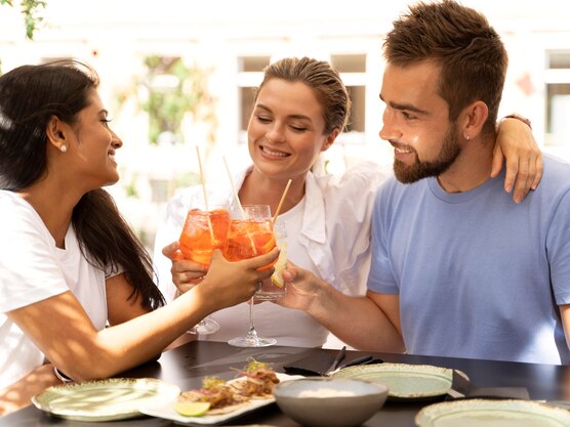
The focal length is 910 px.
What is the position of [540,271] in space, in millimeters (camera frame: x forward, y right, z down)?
(2768, 775, 177)

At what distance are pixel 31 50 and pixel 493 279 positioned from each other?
41.6 ft

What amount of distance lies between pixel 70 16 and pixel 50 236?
12.0m

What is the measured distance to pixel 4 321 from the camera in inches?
97.3

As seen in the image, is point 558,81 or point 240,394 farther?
point 558,81

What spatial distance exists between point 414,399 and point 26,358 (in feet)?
3.70

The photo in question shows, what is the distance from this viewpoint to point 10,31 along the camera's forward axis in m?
14.1

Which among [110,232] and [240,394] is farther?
[110,232]

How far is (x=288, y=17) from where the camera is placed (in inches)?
529

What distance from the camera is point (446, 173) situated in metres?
2.94

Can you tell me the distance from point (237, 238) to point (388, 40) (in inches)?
34.2

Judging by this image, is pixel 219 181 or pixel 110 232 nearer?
pixel 110 232

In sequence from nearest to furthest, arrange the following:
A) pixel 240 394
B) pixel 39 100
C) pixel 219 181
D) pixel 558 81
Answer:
pixel 240 394 < pixel 39 100 < pixel 219 181 < pixel 558 81

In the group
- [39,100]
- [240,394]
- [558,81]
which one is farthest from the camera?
[558,81]

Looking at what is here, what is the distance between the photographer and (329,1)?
13.2 m

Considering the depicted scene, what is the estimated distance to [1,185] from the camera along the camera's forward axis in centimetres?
259

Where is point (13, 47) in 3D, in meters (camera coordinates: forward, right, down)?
(14.23, -4.26, -2.61)

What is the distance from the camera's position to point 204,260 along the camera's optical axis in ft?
8.50

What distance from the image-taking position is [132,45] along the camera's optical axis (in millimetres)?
13983

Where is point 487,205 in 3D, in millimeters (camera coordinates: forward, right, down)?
(2859, 634, -26)

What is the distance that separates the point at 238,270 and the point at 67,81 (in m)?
0.81

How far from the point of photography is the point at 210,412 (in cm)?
185

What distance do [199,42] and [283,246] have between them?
11.6 metres
